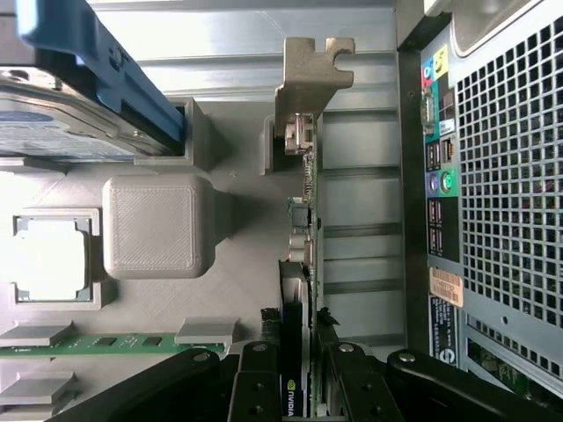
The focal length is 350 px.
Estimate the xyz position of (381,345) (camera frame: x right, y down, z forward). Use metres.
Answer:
(0.072, 0.093, 0.245)

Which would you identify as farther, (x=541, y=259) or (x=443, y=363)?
(x=541, y=259)

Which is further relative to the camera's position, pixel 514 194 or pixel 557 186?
pixel 514 194

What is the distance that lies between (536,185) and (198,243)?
0.433 feet

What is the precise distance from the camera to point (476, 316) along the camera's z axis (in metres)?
0.177

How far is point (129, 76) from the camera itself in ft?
0.393

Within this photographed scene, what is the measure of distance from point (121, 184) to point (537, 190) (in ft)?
0.493

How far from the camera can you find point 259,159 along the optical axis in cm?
23.5

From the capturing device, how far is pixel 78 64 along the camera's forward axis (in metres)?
0.090

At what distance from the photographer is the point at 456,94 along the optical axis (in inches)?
7.36

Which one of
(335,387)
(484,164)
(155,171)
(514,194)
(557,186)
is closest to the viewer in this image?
(335,387)

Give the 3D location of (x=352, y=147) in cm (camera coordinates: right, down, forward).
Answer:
(5.0, -4.8, 24.3)

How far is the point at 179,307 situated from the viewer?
23.6cm

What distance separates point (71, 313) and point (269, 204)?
152 millimetres

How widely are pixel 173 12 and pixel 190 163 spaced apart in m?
0.121

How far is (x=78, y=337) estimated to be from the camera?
0.741 ft

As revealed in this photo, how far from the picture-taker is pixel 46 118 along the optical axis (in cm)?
11.8
